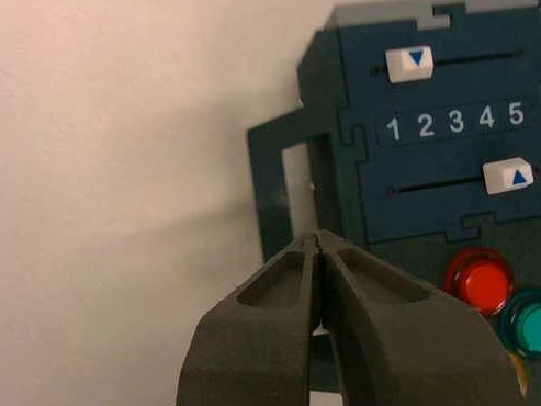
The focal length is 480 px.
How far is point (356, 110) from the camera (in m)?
0.215
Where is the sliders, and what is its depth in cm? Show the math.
Pixel: (508, 177)
Endpoints: (484, 180), (532, 170)
Span in pixels = sqrt((532 - 484)^2 + (180 - 170)^2) = 49 px
Actual span ≈ 2.0 cm
Depth = focal length * actual span / span in pixels = 480 * 2.0 / 49 = 19.6 cm
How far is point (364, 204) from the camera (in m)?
0.215
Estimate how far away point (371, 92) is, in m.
0.216
